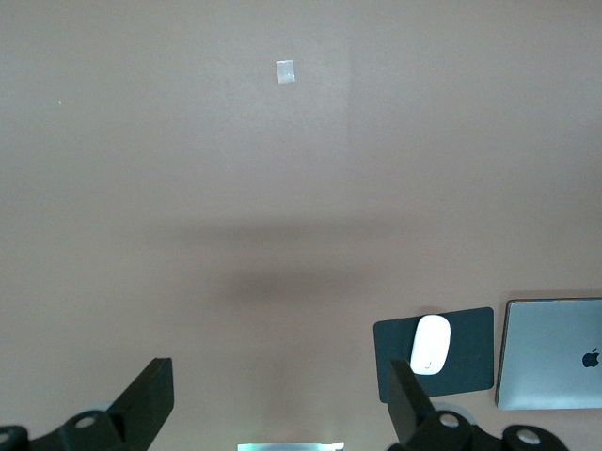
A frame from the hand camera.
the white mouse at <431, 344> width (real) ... 61 millimetres.
